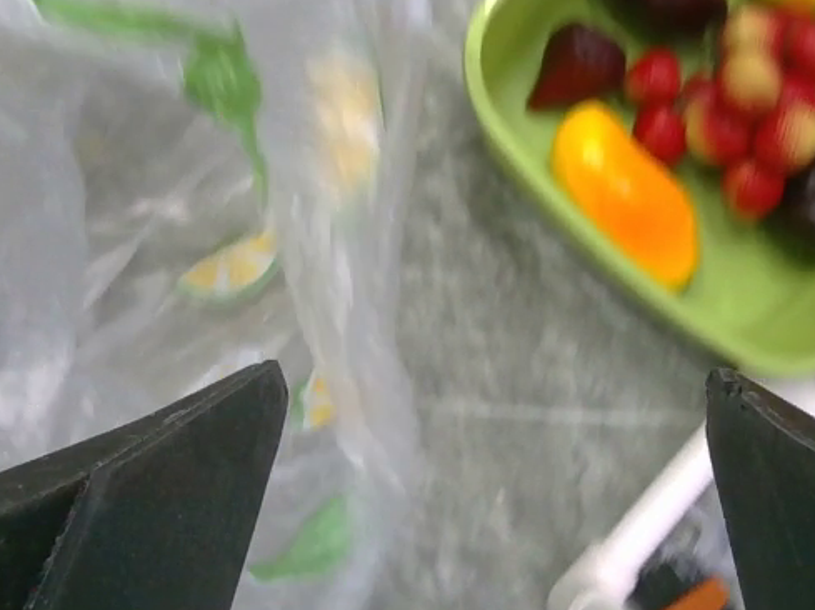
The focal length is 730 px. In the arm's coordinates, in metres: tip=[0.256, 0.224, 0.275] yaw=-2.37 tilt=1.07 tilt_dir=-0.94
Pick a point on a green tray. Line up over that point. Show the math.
Green tray: at (780, 314)
Going straight down, the gripper lands at: (389, 410)
Offset right in the picture ≈ 0.241 m
Offset up in the picture ≈ 0.063 m
Picture right, in the arm's axes = (cos(yaw), sin(yaw)) = (cos(-2.37), sin(-2.37)) = (-0.717, -0.697)
Picture up, in the arm's axes = (-sin(yaw), cos(yaw)) = (0.697, -0.717)
Move = offset right · picture right + offset up · picture up = 0.241 · (-0.717, -0.697) + 0.063 · (0.697, -0.717) = (-0.129, -0.213) m
Target = tip + move = (0.256, 0.224) + (-0.129, -0.213) = (0.127, 0.011) m
Distance to move = √((-0.129)² + (-0.213)²) = 0.249 m
Lined up before the move (within 0.02 m)? 0.249 ≥ 0.02, so no
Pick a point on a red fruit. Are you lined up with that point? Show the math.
Red fruit: at (584, 57)
Going straight down, the gripper lands at: (389, 410)
Offset right in the picture ≈ 0.100 m
Offset up in the picture ≈ 0.202 m
Picture right, in the arm's axes = (cos(yaw), sin(yaw)) = (cos(-2.37), sin(-2.37)) = (-0.717, -0.697)
Picture up, in the arm's axes = (-sin(yaw), cos(yaw)) = (0.697, -0.717)
Move = offset right · picture right + offset up · picture up = 0.100 · (-0.717, -0.697) + 0.202 · (0.697, -0.717) = (0.069, -0.215) m
Target = tip + move = (0.256, 0.224) + (0.069, -0.215) = (0.325, 0.009) m
Distance to move = √(0.069² + (-0.215)²) = 0.226 m
Lined up (within 0.02 m)? 0.226 ≥ 0.02, so no
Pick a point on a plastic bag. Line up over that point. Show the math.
Plastic bag: at (19, 310)
Going straight down, the gripper lands at: (389, 410)
Offset right in the picture ≈ -0.189 m
Offset up in the picture ≈ 0.047 m
Picture right, in the arm's axes = (cos(yaw), sin(yaw)) = (cos(-2.37), sin(-2.37)) = (-0.717, -0.697)
Picture up, in the arm's axes = (-sin(yaw), cos(yaw)) = (0.697, -0.717)
Move = offset right · picture right + offset up · picture up = -0.189 · (-0.717, -0.697) + 0.047 · (0.697, -0.717) = (0.168, 0.098) m
Target = tip + move = (0.256, 0.224) + (0.168, 0.098) = (0.424, 0.322) m
Distance to move = √(0.168² + 0.098²) = 0.194 m
Lined up before the move (within 0.02 m)? 0.194 ≥ 0.02, so no
